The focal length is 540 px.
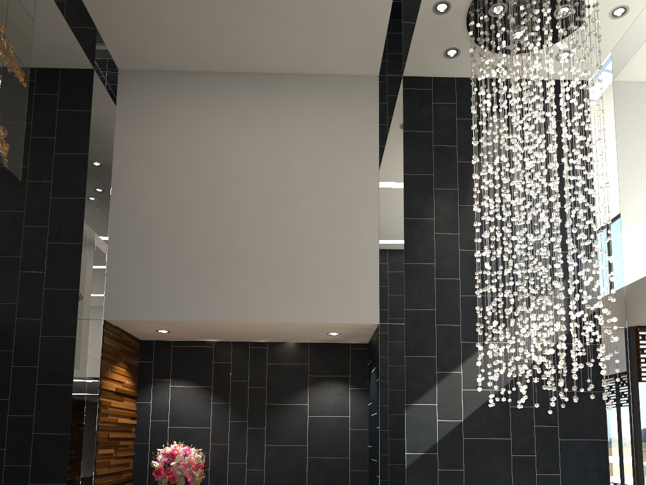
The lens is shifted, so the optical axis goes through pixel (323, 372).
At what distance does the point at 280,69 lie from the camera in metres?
6.66

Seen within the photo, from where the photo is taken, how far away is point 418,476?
616 centimetres

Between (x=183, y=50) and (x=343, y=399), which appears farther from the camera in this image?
(x=343, y=399)

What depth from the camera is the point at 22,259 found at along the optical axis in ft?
20.9

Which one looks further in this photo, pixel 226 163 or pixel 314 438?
pixel 314 438

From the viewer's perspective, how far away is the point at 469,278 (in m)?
6.45

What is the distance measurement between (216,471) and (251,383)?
129 cm

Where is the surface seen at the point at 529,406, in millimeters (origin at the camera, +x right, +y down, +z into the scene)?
(2387, 382, 6285)

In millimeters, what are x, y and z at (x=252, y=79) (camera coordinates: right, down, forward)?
(-875, -3616, 6710)

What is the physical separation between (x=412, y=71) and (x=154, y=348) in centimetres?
489

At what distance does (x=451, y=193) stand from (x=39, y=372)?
208 inches

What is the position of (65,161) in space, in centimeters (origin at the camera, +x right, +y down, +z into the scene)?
(-310, -254, 654)

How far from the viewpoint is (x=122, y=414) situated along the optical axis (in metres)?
6.88

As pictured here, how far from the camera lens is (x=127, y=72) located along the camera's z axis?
6691 mm

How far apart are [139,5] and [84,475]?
507 centimetres

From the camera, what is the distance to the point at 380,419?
245 inches

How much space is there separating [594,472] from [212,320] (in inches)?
186

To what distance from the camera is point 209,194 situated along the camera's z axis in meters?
6.52

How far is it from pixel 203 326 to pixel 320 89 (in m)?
3.26

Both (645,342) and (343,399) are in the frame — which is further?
(343,399)

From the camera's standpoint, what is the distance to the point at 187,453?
6658mm
